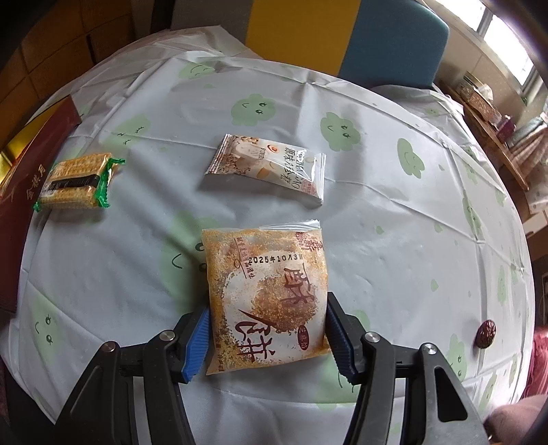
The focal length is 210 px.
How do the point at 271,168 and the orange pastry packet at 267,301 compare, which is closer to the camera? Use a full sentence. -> Between the point at 271,168 and the orange pastry packet at 267,301, the one closer to the camera is the orange pastry packet.
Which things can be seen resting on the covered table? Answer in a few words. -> Three wrapped snack packets, a dark red box and a small dark red object
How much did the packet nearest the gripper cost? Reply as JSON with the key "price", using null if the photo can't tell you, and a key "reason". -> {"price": null, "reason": "The photo does not show what the packet cost."}
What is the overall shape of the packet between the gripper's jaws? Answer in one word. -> Square
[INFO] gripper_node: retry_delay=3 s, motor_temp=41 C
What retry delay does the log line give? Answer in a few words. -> 3 s
